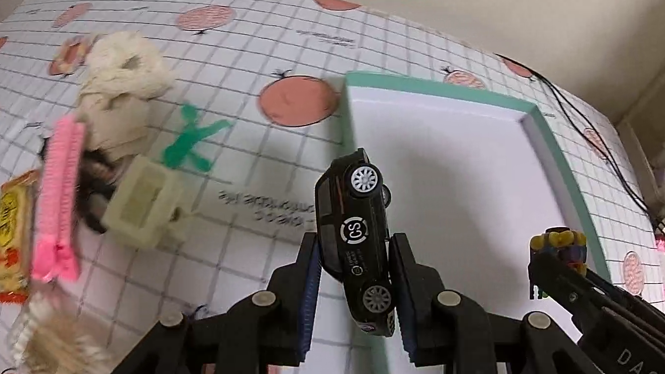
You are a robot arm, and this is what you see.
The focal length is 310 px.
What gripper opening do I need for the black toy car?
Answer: approx. 2.4 cm
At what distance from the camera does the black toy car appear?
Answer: approx. 10.8 cm
